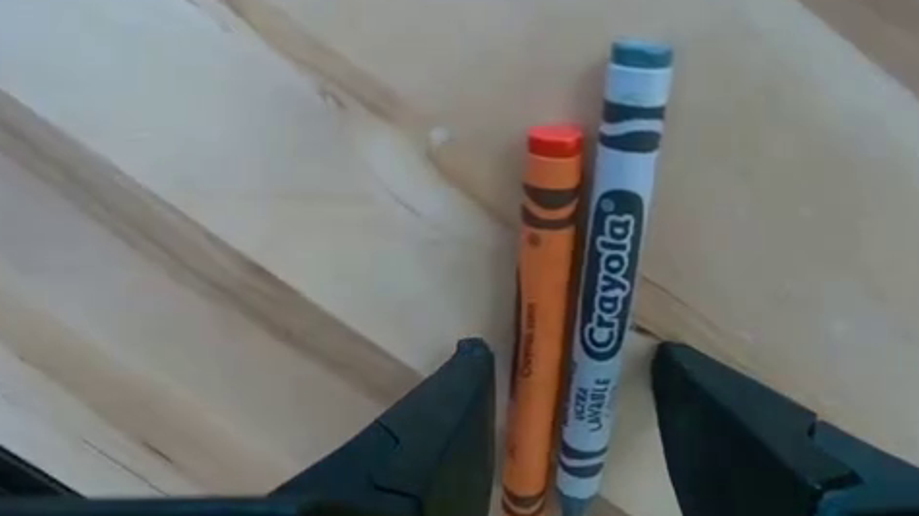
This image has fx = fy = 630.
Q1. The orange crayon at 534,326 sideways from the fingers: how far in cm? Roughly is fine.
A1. 1 cm left

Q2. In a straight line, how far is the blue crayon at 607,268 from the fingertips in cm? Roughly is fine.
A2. 2 cm

